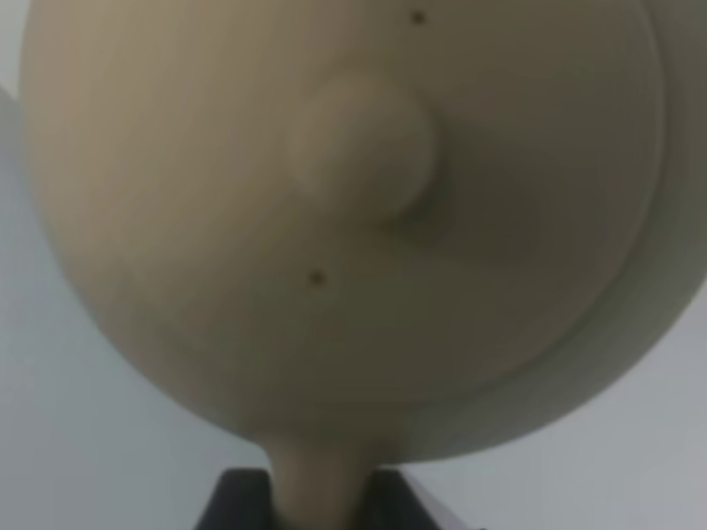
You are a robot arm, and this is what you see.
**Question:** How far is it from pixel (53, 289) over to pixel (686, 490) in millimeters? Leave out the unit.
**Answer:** 225

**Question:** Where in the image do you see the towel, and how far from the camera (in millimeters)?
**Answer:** Towel not found

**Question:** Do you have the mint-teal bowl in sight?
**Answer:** No

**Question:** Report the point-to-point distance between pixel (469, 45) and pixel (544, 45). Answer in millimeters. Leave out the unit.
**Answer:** 7

